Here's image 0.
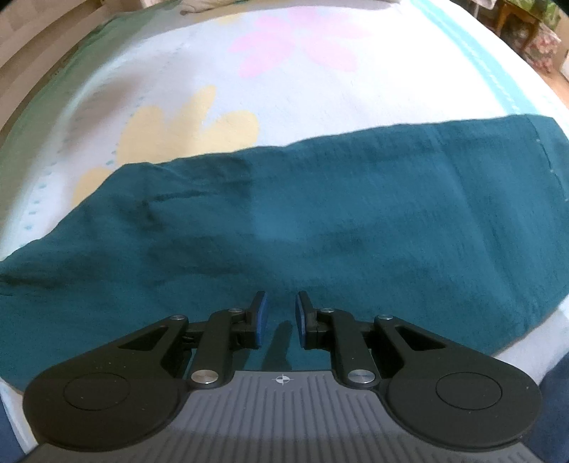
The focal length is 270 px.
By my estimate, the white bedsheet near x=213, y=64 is 33.0 centimetres from the camera.
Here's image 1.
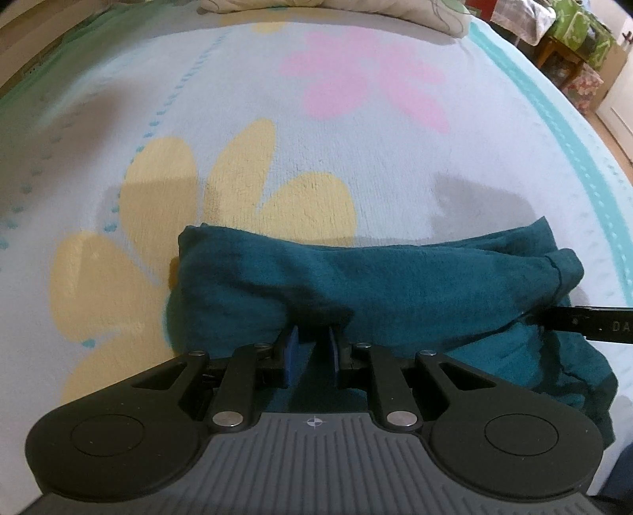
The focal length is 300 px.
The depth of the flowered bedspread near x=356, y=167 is 20.5 centimetres.
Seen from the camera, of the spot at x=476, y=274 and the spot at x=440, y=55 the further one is the spot at x=440, y=55.
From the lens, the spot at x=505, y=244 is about 16.3 centimetres away.
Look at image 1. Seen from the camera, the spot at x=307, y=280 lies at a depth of 12.8 centimetres.
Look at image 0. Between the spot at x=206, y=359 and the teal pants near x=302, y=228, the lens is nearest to the spot at x=206, y=359.
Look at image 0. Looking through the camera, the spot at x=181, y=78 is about 32.8 centimetres away.
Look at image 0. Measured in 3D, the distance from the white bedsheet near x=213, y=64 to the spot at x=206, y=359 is 40.4 centimetres.
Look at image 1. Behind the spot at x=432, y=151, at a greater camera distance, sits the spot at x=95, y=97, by 3.4 centimetres.
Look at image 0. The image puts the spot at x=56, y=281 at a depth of 18.9 centimetres.
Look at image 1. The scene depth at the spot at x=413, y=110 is 24.3 centimetres.
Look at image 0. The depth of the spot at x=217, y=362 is 6.7 centimetres.
